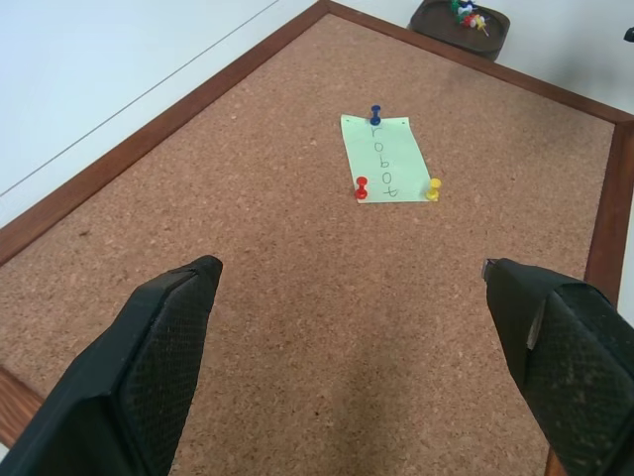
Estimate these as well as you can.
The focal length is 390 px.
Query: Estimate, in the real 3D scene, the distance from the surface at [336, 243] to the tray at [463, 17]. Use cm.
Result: 30.1
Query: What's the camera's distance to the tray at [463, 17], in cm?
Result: 37.4
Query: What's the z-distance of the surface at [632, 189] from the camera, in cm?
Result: 26.1
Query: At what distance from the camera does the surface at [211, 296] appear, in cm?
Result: 10.1
